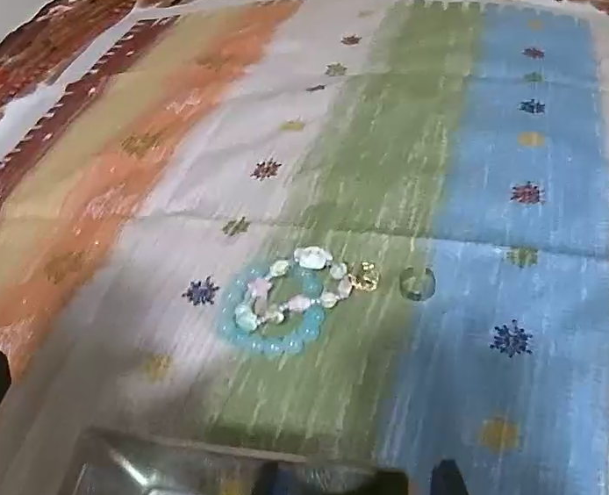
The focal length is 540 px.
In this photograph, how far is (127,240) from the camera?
1.267 feet

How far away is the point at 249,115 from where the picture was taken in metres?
0.47

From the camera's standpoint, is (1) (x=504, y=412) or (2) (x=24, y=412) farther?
(2) (x=24, y=412)

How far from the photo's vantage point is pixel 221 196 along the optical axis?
1.311 ft

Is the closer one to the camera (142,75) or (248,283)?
(248,283)

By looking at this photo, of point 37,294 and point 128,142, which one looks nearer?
point 37,294

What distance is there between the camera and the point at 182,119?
0.49m

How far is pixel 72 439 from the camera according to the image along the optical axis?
275 millimetres

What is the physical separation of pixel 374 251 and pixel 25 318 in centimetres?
25.0

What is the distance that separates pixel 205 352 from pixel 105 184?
216mm

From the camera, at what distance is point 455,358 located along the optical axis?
10.70 inches

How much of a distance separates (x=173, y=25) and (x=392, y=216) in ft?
1.65

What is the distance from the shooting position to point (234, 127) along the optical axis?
1.514 ft

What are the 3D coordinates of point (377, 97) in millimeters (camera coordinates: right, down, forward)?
(61, -132, 456)

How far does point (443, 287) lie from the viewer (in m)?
0.30

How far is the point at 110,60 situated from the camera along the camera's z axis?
659 mm

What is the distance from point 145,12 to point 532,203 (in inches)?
26.54

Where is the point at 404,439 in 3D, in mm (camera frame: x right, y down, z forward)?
(48, 92, 246)

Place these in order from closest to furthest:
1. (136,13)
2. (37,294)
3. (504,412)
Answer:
1. (504,412)
2. (37,294)
3. (136,13)

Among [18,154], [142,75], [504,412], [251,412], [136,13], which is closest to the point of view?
[504,412]

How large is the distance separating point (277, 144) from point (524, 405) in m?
0.28

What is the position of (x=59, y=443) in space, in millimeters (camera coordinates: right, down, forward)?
(-145, 106, 274)

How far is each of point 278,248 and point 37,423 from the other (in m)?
0.19
